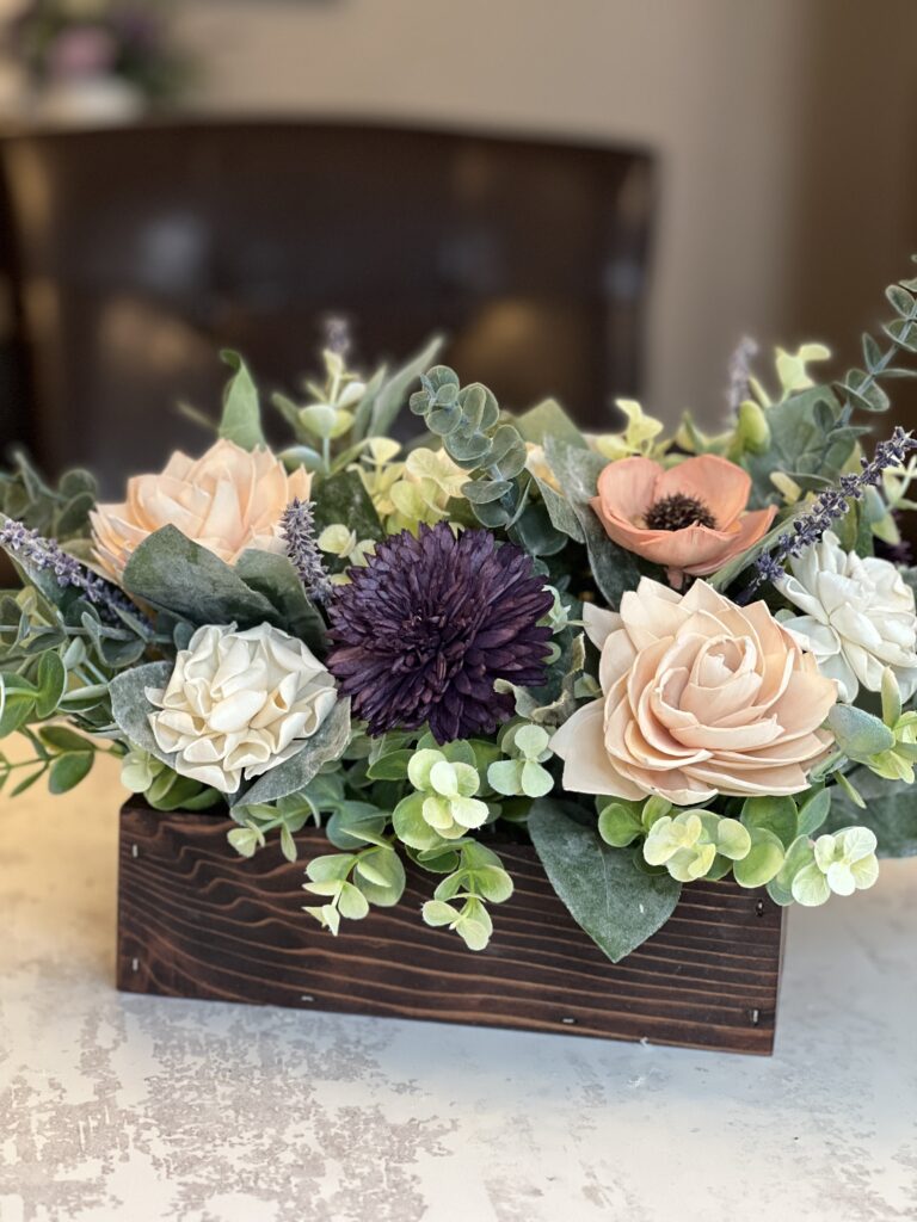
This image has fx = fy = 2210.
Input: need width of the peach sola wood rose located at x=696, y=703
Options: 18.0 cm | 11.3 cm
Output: 11.3 cm
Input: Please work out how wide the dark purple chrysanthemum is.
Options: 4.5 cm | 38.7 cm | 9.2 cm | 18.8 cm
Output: 9.2 cm
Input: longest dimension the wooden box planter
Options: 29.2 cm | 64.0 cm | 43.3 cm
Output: 29.2 cm
